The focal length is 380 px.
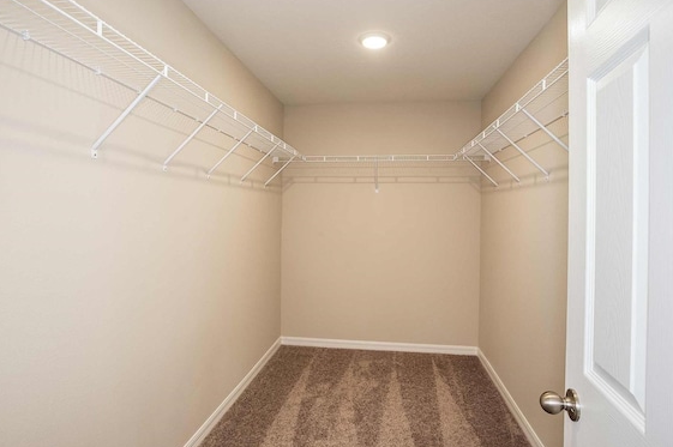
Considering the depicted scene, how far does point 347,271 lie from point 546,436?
6.74ft

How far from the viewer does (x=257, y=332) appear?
122 inches

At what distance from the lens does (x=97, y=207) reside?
138cm

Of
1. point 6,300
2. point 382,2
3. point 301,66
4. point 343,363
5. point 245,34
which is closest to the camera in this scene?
point 6,300

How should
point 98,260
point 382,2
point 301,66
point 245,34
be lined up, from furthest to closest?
1. point 301,66
2. point 245,34
3. point 382,2
4. point 98,260

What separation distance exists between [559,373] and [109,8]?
254 cm

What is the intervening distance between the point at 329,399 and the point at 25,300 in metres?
2.00

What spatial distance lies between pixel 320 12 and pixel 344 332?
2.76m

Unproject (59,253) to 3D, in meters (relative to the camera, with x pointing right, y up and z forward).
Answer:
(-0.90, -0.10, 1.24)

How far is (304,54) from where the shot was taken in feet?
8.20

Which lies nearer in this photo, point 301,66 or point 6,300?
point 6,300

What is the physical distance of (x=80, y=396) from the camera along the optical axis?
134cm

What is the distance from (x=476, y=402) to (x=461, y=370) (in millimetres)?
525

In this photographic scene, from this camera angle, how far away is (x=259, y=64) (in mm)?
2666

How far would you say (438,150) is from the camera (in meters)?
3.52

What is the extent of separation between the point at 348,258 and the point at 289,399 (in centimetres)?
142

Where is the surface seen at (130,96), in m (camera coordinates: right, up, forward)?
(-0.84, 0.52, 1.54)

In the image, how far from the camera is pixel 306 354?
350cm

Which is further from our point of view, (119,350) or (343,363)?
(343,363)

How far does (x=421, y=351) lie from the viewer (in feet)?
11.7

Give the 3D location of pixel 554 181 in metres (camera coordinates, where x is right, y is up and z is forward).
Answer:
(1.11, 0.21, 1.93)

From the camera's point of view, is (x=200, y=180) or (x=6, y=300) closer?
(x=6, y=300)

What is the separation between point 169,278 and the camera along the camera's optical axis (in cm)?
186
